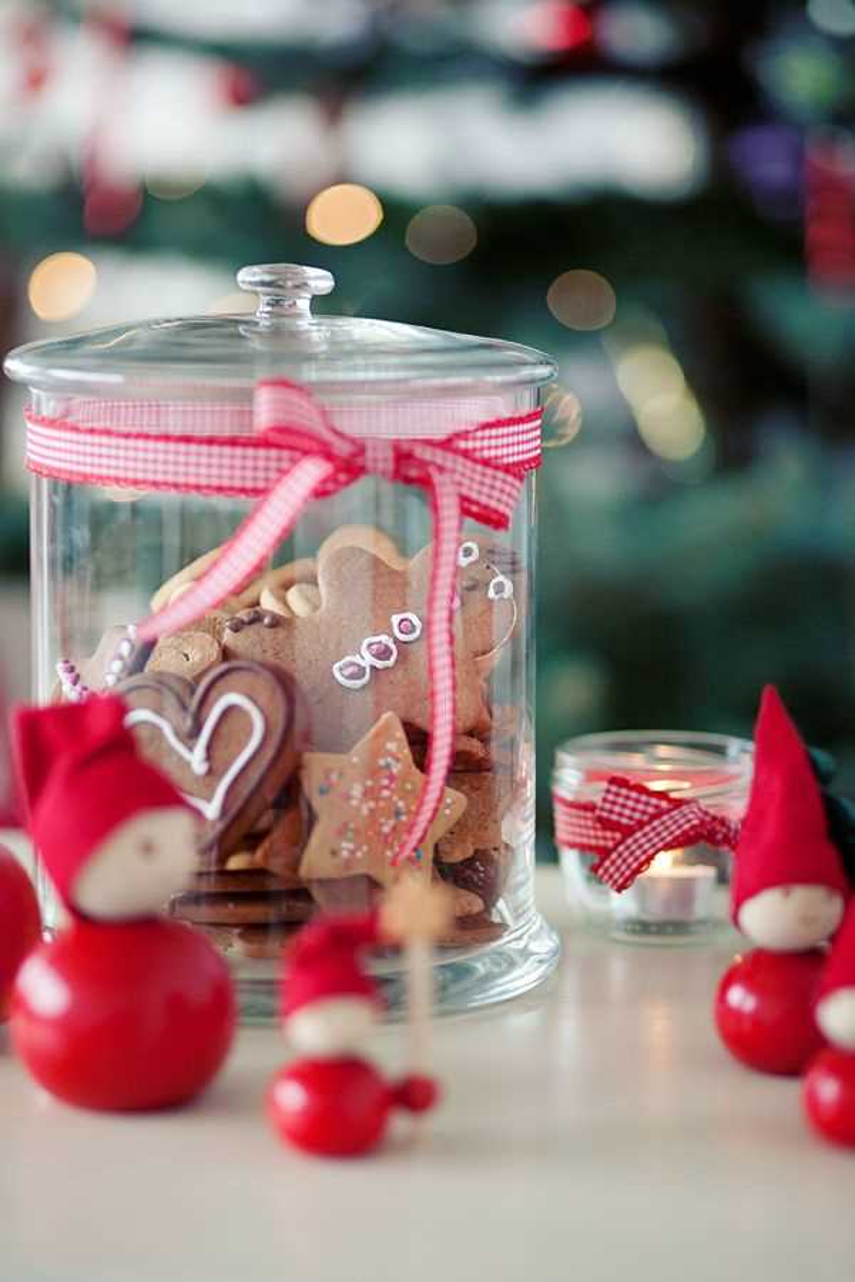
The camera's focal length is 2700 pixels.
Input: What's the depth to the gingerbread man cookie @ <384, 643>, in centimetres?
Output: 96.8 centimetres
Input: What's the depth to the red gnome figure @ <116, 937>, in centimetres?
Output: 84.5 centimetres
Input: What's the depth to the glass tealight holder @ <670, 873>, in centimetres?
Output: 106.2 centimetres
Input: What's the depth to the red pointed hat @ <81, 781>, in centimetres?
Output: 84.5 centimetres
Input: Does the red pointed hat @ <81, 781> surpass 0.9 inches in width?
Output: yes
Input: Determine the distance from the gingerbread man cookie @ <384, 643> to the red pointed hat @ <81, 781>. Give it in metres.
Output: 0.160 metres
